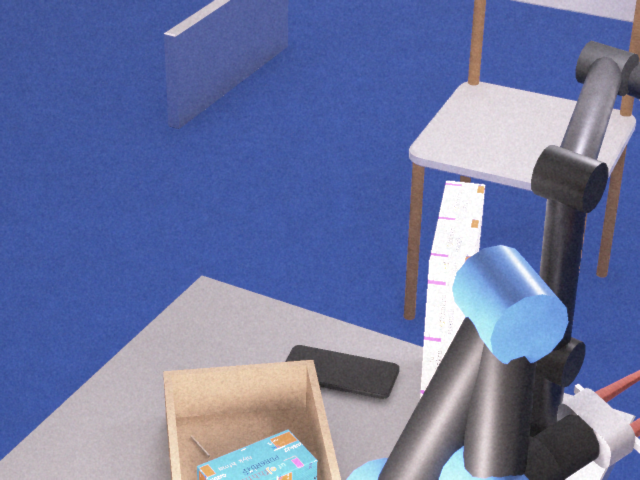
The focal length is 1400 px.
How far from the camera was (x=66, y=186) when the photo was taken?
3.91m

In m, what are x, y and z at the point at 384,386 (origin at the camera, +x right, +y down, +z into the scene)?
(0.089, 0.202, 1.941)

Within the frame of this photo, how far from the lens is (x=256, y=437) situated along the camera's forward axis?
73.01 inches

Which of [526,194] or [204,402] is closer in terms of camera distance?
[204,402]

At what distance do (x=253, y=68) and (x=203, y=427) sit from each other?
2.76m

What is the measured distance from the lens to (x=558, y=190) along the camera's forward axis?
161.1cm

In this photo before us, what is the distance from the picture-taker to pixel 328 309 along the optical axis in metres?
3.43

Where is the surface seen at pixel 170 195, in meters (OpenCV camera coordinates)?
(-0.413, -0.123, 3.876)

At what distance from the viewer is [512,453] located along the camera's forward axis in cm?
144.0

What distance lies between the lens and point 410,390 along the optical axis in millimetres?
1947

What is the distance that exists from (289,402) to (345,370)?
110mm

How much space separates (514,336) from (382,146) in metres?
2.75

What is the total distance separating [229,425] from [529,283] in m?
0.61

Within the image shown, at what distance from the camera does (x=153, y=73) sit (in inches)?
177.66

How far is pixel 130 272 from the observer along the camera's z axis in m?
3.56

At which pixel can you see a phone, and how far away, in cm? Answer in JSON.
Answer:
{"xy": [349, 371], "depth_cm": 196.7}

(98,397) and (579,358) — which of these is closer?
(579,358)

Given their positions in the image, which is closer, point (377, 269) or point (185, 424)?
point (185, 424)
